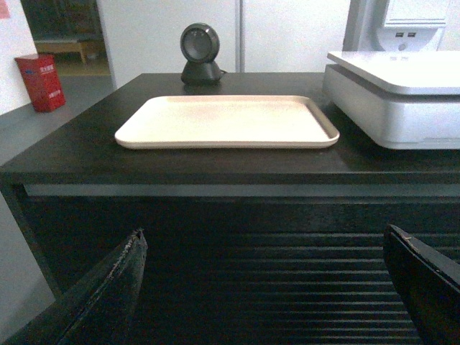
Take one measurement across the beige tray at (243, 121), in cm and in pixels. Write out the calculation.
True size ~ 30.8 cm
Edges: (126, 122), (329, 121)
Size in the image = sqrt((329 - 126)**2 + (122 - 121)**2) = 203 px
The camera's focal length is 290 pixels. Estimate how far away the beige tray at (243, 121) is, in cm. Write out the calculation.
Distance = focal length * true size / size in the image = 290 * 30.8 / 203 = 44.0 cm
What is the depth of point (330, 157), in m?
0.36
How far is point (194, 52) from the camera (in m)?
0.68
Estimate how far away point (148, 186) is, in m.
0.34
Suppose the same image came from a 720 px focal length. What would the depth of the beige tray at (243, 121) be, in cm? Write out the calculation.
Distance = focal length * true size / size in the image = 720 * 30.8 / 203 = 109.2 cm
